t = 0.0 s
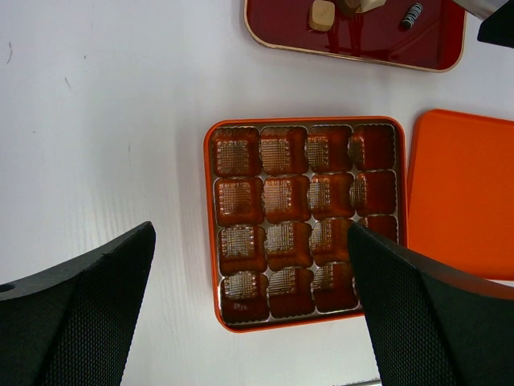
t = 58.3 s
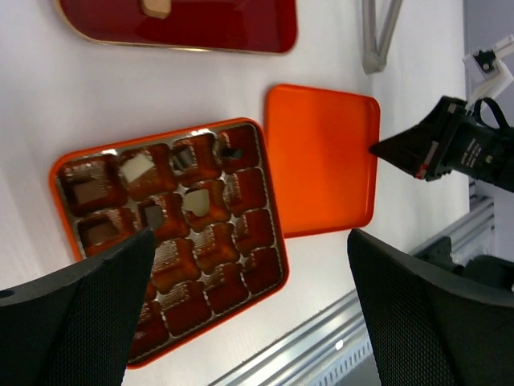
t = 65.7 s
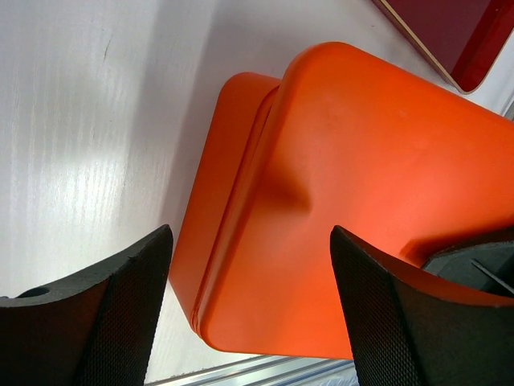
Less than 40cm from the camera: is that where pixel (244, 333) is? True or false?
True.

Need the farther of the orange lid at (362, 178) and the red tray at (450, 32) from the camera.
The red tray.

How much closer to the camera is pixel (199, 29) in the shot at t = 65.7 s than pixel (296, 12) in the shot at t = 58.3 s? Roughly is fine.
17cm.

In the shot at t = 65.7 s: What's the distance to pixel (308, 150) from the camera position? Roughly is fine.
15cm.

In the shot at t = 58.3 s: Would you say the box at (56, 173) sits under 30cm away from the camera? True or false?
True.

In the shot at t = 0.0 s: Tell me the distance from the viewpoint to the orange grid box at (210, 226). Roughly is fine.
26cm.

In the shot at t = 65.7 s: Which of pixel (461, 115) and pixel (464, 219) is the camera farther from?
Pixel (464, 219).

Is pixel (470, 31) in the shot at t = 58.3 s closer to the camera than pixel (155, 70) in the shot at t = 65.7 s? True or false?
False.

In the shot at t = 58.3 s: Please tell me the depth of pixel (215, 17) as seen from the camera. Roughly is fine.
32cm.

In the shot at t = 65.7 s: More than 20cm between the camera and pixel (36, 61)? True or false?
False.

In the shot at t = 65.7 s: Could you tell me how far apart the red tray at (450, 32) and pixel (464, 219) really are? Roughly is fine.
21cm.

